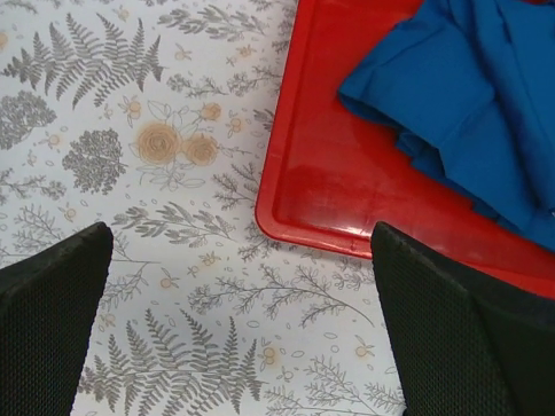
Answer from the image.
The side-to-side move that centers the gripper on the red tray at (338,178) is 3 inches right.
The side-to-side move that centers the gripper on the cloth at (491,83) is 9 inches right.
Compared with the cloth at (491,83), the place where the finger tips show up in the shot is lower.
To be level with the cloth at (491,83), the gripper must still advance 9 inches.
